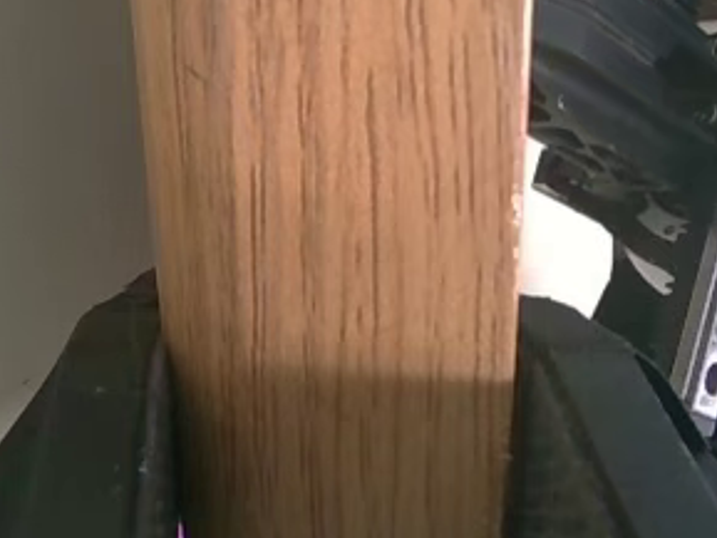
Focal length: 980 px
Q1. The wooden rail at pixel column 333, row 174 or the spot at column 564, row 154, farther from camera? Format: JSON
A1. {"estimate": "spot at column 564, row 154"}

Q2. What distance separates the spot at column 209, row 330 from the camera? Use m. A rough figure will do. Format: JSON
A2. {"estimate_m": 0.07}

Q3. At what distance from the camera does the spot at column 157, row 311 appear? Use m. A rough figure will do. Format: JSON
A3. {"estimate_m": 0.08}

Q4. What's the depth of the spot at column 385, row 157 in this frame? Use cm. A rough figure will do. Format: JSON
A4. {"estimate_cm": 7}

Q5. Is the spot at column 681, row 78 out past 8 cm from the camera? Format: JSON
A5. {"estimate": true}

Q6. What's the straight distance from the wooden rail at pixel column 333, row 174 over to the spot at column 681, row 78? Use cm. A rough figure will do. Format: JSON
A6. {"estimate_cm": 13}

